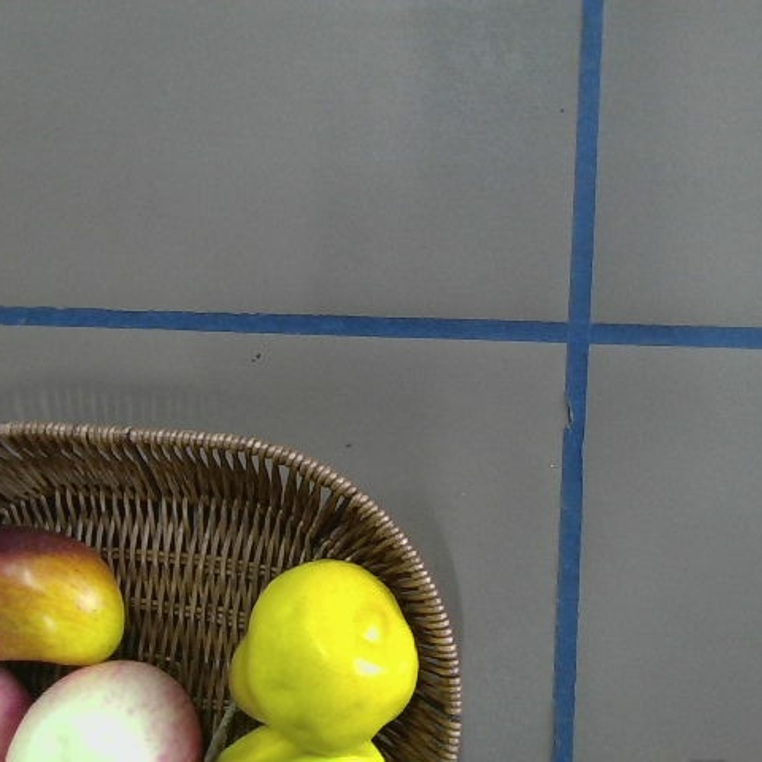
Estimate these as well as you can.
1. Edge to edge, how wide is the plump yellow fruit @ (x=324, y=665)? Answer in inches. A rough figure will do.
The estimated width of the plump yellow fruit @ (x=324, y=665) is 3 in.
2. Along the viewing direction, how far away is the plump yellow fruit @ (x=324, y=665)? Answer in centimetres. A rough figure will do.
The plump yellow fruit @ (x=324, y=665) sits 29 cm from the camera.
